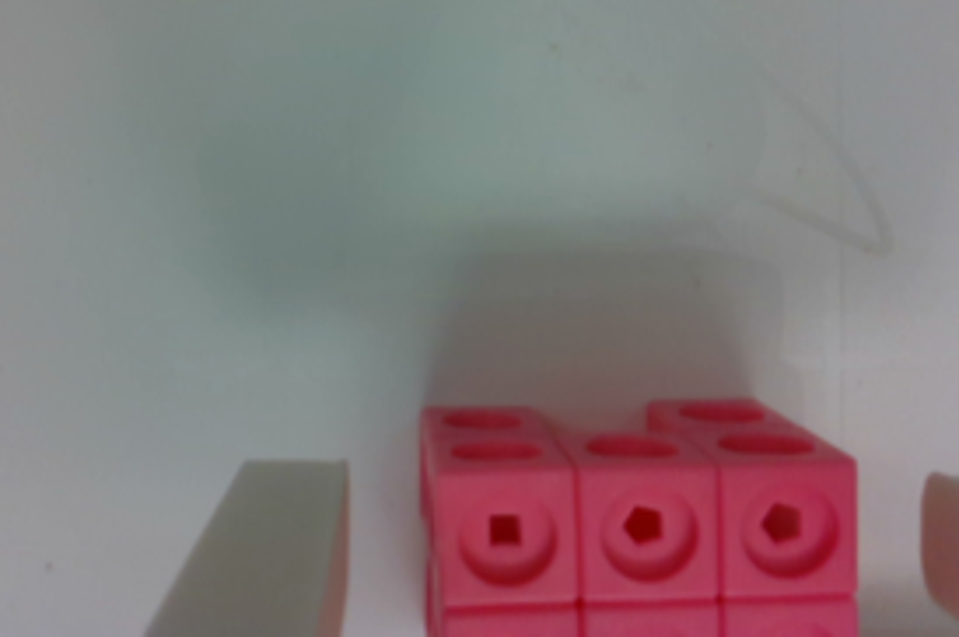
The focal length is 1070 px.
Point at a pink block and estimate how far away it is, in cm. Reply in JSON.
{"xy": [645, 484], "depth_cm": 15.3}
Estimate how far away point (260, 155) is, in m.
0.183
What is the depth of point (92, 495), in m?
0.185
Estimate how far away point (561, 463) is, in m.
0.156
